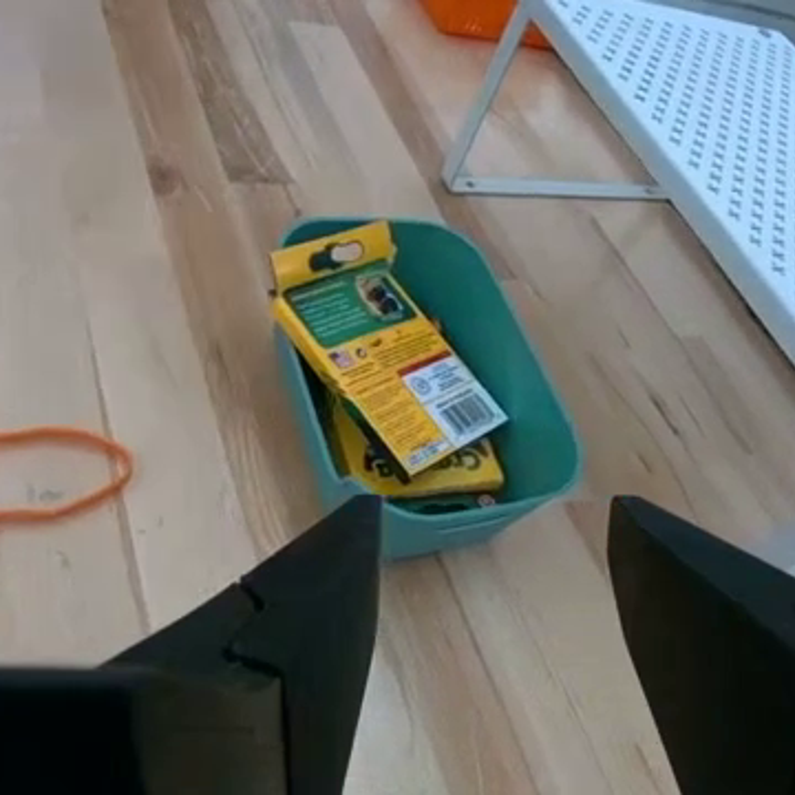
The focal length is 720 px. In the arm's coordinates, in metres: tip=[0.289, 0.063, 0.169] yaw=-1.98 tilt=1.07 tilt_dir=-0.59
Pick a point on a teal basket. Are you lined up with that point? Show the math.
Teal basket: pixel (440, 263)
Going straight down, the gripper lands at: (284, 780)
Gap right in the image ≈ 0.040 m
Gap up in the image ≈ 0.228 m
Image right, in the arm's axes = (cos(yaw), sin(yaw)) = (cos(-1.98), sin(-1.98)) = (-0.398, -0.917)
Image up, in the arm's axes = (-sin(yaw), cos(yaw)) = (0.917, -0.398)
Move = gap right · image right + gap up · image up = 0.040 · (-0.398, -0.917) + 0.228 · (0.917, -0.398) = (0.193, -0.127) m
Goal = tip + move = (0.289, 0.063) + (0.193, -0.127) = (0.482, -0.064) m
Length of the move = √(0.193² + (-0.127)²) = 0.231 m
Lined up (within 0.02 m)? 0.231 ≥ 0.02, so no
